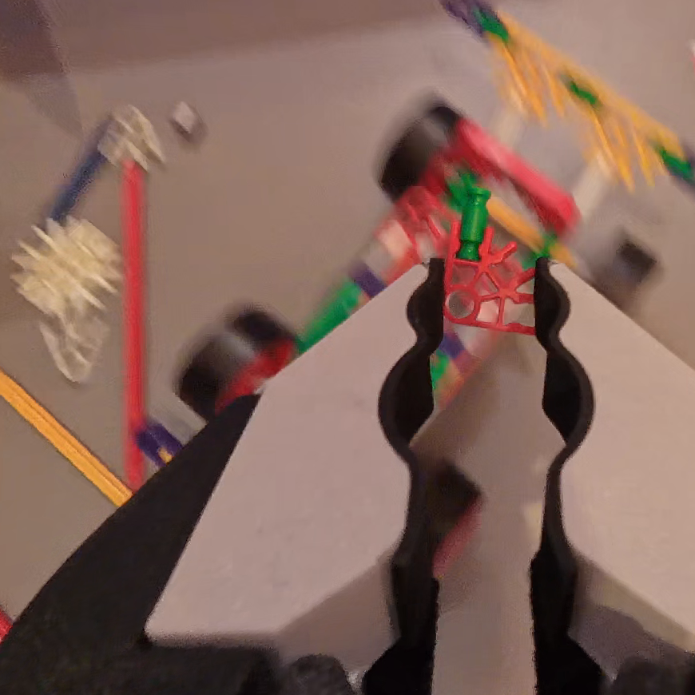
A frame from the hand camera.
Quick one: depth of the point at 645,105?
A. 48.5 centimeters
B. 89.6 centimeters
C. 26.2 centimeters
C.
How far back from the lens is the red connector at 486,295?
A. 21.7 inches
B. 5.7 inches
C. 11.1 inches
B.
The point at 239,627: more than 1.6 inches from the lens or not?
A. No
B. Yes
B.
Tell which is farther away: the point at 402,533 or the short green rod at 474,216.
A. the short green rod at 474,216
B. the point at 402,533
A.
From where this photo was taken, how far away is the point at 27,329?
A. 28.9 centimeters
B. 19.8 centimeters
A.
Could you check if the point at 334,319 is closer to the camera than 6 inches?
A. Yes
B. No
B.
